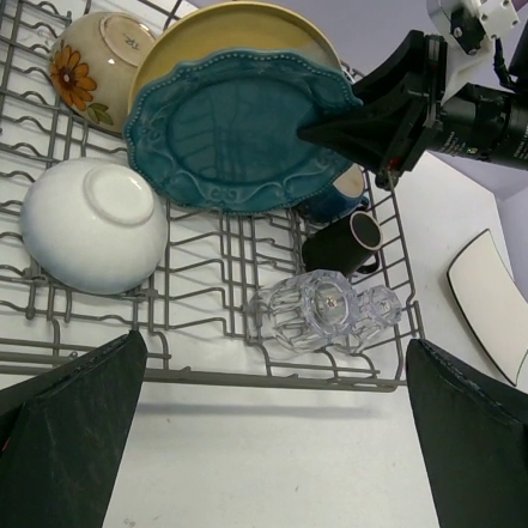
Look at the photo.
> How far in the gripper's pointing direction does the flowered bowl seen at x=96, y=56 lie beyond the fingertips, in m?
Approx. 0.340 metres.
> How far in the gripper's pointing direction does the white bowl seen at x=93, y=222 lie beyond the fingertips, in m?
Approx. 0.179 metres.
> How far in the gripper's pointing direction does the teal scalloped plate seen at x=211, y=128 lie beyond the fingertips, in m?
Approx. 0.282 metres.
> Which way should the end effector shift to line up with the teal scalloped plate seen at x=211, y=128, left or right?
I'm going with left.
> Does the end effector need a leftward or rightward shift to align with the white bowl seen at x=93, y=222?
Left, that's it.
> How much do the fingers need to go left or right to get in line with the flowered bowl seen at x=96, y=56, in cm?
Around 17.4 centimetres left.
